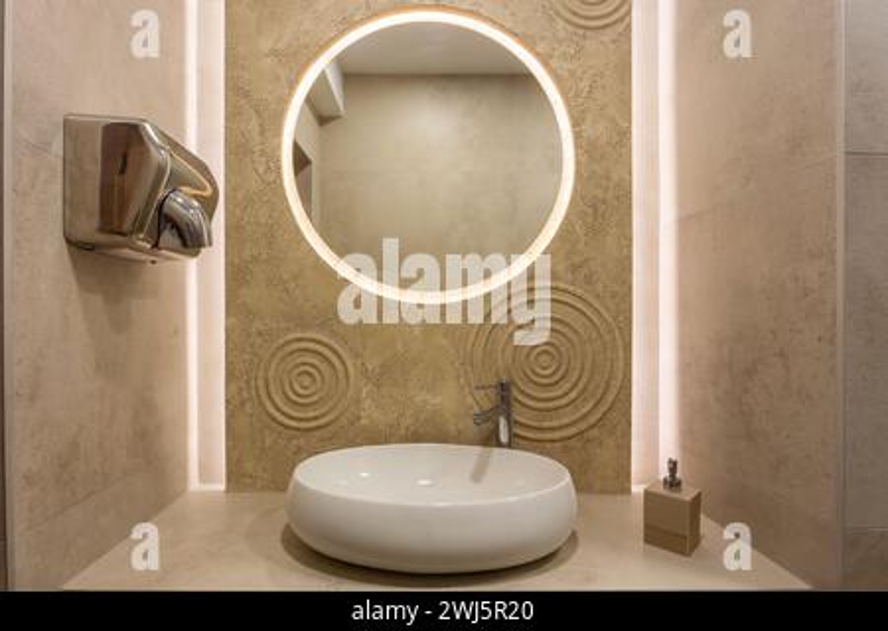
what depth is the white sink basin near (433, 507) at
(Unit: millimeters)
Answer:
The camera is 1025 millimeters from the white sink basin near (433, 507).
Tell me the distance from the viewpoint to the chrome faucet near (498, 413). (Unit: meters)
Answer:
Its depth is about 1.450 meters.
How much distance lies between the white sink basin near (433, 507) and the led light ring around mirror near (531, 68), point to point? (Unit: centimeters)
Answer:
My estimate is 104.0 centimeters.
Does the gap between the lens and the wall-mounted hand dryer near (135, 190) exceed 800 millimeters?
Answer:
Yes
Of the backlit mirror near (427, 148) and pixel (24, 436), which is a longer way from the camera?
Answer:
That would be the backlit mirror near (427, 148).
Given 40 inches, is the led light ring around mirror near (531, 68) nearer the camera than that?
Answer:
No
